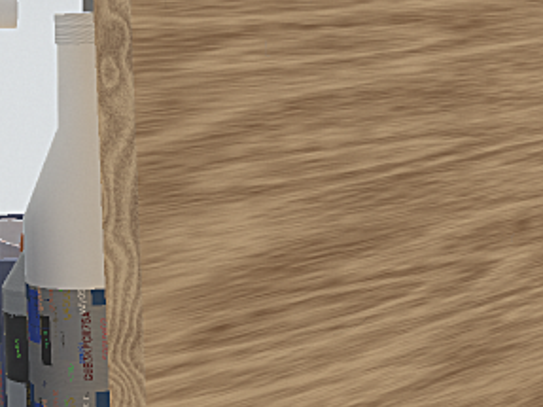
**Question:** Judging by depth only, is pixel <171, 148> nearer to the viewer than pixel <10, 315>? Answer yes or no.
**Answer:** yes

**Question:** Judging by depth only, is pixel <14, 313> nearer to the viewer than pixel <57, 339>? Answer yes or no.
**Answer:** no

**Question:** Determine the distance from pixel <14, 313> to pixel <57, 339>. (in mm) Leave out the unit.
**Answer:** 218

